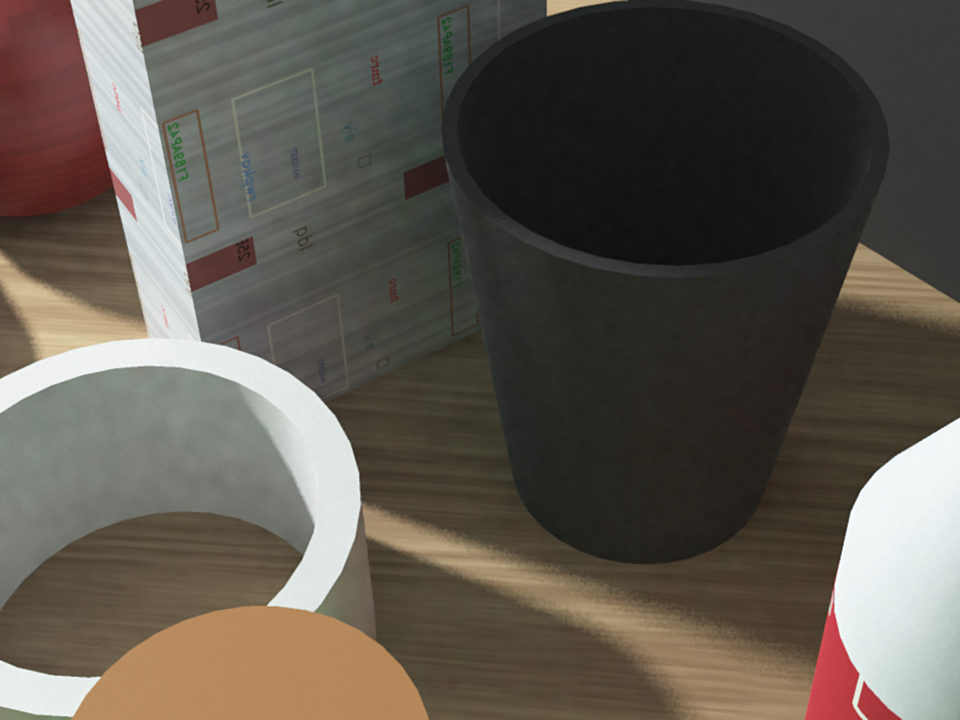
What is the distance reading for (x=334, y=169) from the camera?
355 mm

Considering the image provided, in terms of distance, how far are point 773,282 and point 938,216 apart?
134 millimetres

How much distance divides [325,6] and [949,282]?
0.18m

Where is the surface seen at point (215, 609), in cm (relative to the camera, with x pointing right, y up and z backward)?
(-5.7, -5.4, -36.0)

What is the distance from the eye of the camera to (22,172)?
0.41 metres

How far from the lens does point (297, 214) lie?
357 mm

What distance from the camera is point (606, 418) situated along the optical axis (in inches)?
12.76

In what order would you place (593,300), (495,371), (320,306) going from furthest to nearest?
1. (320,306)
2. (495,371)
3. (593,300)

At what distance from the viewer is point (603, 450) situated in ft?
1.09

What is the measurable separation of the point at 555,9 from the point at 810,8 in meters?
0.12

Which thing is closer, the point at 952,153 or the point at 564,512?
the point at 564,512

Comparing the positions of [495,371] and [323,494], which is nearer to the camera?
[323,494]

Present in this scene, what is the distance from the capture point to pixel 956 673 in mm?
234

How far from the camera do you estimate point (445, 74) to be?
356 millimetres

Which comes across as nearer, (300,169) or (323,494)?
(323,494)

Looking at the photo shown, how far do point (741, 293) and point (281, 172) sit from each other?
0.11 metres

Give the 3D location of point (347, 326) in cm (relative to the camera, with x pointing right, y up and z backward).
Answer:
(-3.1, 0.8, -38.8)

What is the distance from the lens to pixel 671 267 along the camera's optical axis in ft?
0.95

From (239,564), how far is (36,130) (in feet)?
0.40

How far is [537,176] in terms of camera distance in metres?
0.36

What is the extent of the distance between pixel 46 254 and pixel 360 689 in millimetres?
327

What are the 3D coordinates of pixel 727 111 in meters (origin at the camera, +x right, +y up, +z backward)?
(0.053, 0.053, -0.353)

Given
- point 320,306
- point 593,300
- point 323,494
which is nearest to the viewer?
point 593,300
